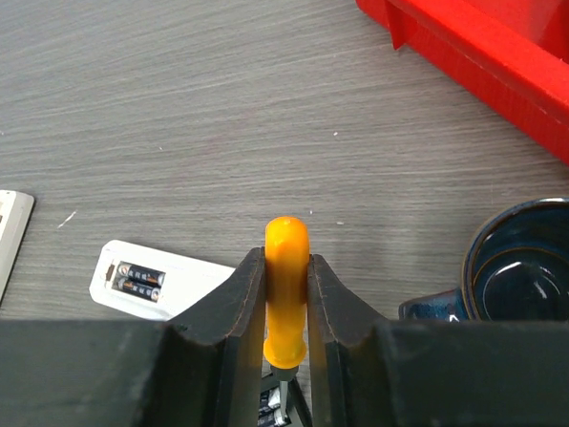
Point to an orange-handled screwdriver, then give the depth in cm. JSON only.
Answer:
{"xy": [285, 241], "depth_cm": 12.6}

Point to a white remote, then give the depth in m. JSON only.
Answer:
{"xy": [139, 279], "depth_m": 0.268}

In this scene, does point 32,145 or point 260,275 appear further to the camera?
point 32,145

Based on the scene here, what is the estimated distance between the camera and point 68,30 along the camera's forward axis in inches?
17.10

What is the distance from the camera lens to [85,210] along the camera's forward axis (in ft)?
1.109

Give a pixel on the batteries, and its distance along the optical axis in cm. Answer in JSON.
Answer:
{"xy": [271, 408], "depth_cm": 21.5}

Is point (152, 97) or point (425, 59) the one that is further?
point (152, 97)

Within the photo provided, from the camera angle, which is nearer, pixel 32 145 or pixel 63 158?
pixel 63 158

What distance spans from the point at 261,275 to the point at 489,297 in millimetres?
137

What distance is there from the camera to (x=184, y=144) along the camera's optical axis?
31.3cm

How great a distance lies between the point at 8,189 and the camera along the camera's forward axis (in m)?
0.393

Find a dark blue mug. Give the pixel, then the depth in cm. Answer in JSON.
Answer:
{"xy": [531, 274], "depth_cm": 18.3}

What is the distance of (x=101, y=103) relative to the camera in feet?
1.220

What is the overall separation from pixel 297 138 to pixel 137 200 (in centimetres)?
14.6

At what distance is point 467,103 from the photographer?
230 millimetres

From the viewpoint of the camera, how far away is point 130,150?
0.337 metres

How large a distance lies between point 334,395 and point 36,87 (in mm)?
499

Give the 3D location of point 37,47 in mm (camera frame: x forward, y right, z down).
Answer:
(450, -294, -198)

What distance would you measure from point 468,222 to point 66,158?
36.2 cm

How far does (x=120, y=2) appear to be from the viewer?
0.408 m

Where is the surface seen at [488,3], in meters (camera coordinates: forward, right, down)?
(0.241, 0.134, -0.138)
